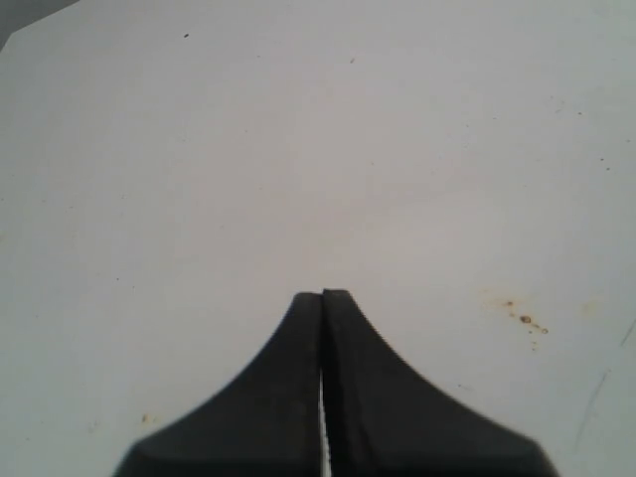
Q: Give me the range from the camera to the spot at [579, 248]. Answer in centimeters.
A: Roughly 26.3 cm
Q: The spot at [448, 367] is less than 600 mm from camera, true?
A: Yes
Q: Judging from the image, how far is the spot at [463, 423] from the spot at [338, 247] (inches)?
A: Roughly 10.5 in
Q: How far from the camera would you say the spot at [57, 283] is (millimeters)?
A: Roughly 413 mm
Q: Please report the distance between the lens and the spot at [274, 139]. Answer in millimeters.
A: Roughly 422 mm
